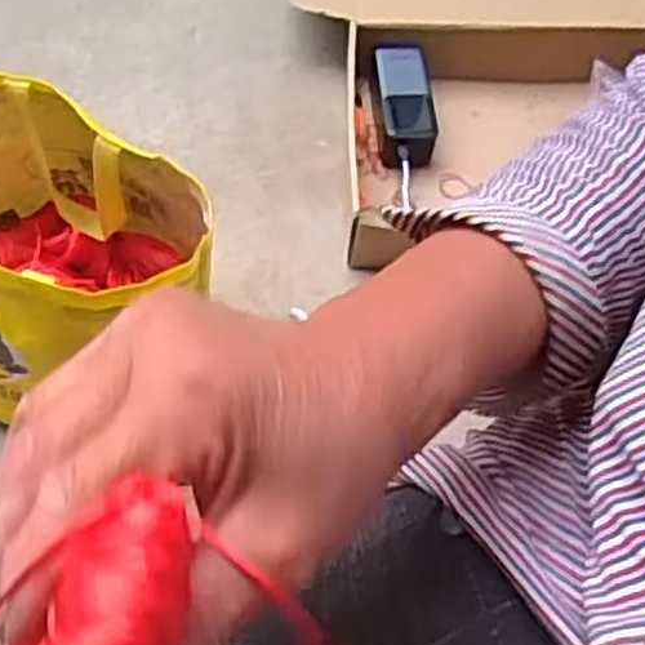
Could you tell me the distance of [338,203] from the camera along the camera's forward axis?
3.201 ft

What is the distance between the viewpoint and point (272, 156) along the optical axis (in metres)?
1.00

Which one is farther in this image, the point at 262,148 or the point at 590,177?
the point at 262,148

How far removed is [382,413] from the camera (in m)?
0.29

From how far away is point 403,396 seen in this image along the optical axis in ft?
0.97

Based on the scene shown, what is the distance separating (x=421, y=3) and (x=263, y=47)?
0.719 feet

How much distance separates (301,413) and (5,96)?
56.9 centimetres

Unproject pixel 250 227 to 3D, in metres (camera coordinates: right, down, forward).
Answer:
(-0.073, -0.096, 0.948)

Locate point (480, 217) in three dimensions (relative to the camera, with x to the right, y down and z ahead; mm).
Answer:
(57, -39, 356)

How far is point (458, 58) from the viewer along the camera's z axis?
3.373 ft

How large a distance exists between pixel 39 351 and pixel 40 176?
0.675ft

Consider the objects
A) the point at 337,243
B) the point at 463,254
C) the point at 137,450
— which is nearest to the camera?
the point at 137,450

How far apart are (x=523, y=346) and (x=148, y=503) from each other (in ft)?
0.52

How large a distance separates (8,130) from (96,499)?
0.60 meters

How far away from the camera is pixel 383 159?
99.9cm

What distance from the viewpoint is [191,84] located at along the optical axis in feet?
3.46

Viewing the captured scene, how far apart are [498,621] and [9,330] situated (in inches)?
17.34

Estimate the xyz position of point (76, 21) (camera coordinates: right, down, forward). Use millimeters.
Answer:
(-293, -360, 1086)

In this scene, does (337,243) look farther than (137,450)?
Yes

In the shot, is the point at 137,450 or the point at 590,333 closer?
the point at 137,450

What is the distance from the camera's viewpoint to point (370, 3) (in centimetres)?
115.0

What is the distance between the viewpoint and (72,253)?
825mm

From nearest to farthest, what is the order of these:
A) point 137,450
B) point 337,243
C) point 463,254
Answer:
point 137,450
point 463,254
point 337,243
